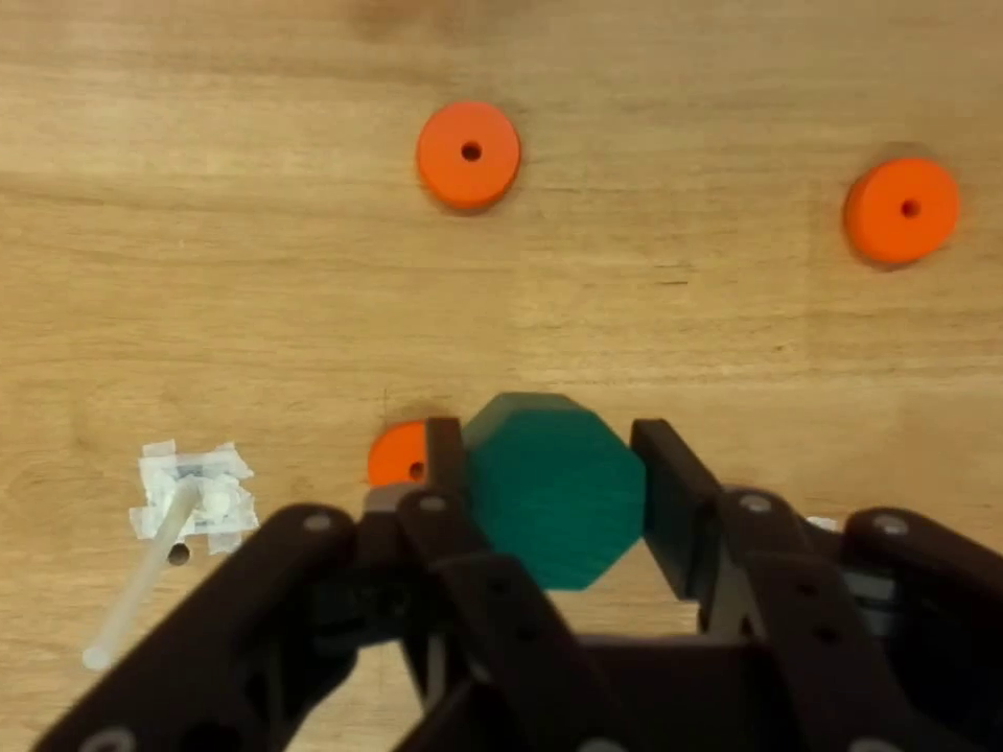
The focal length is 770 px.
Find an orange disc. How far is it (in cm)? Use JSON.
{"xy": [470, 139], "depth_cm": 27.2}
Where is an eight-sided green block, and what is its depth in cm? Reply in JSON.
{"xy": [554, 468], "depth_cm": 15.3}
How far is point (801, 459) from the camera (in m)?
0.295
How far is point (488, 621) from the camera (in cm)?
9.1
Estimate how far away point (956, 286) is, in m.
0.288
